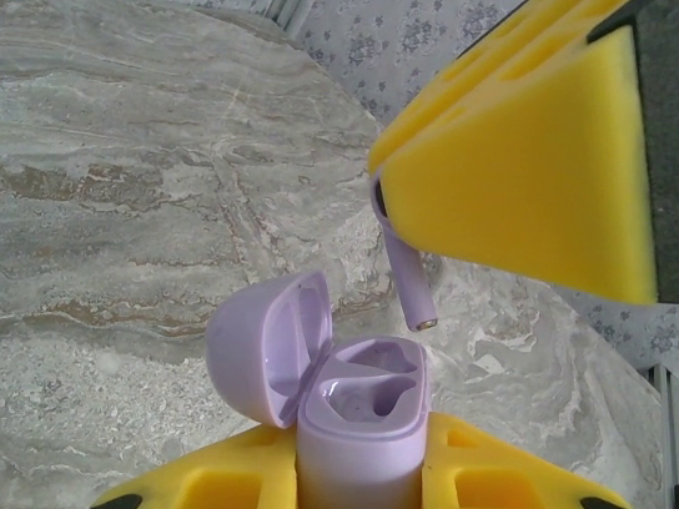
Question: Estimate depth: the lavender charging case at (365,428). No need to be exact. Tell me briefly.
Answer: 0.07m, roughly.

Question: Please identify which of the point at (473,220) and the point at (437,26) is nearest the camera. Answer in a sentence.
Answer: The point at (473,220) is closer.

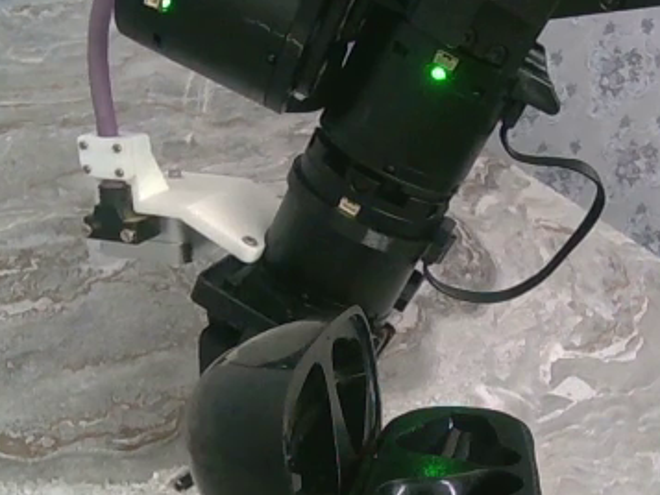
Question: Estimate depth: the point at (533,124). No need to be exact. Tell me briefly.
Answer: 0.72m, roughly.

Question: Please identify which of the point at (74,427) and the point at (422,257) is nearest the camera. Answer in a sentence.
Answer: The point at (422,257) is closer.

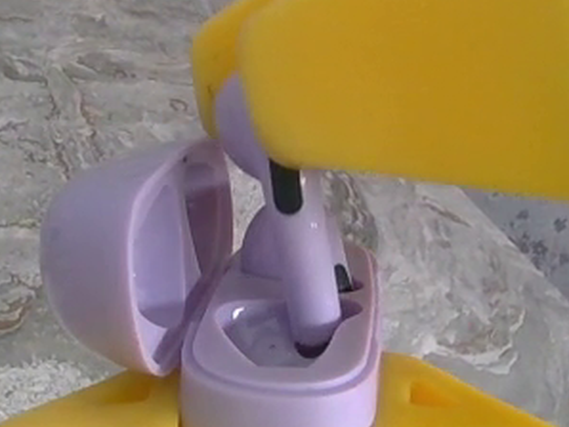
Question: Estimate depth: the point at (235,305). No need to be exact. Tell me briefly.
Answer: 0.08m, roughly.

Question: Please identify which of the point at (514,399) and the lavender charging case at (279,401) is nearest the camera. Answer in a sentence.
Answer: The lavender charging case at (279,401) is closer.

